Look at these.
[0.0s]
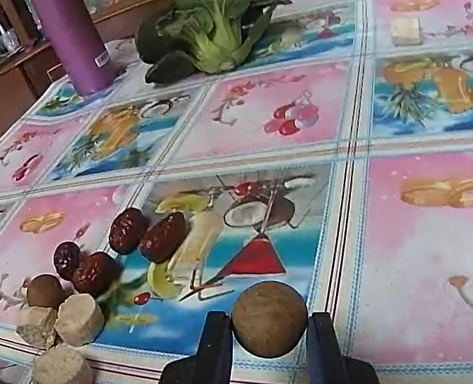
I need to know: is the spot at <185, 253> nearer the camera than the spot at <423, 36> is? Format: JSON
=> {"answer": true}
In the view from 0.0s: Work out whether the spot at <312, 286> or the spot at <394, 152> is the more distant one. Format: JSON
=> {"answer": "spot at <394, 152>"}
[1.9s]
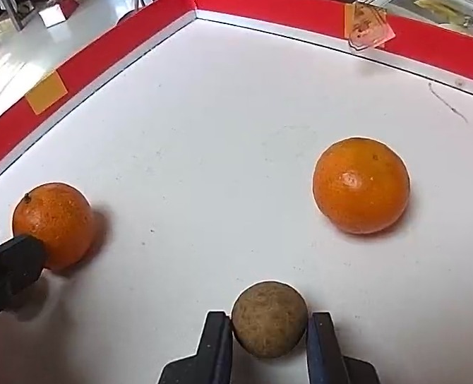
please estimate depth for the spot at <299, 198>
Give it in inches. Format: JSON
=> {"answer_in": 6.6}
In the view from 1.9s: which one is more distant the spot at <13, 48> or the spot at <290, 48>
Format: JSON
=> {"answer": "spot at <13, 48>"}
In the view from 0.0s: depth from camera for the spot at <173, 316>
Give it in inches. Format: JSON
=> {"answer_in": 8.0}
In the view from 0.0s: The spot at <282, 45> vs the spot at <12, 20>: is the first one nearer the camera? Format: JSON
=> {"answer": true}
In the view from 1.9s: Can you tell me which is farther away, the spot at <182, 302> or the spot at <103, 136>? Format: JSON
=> {"answer": "spot at <103, 136>"}
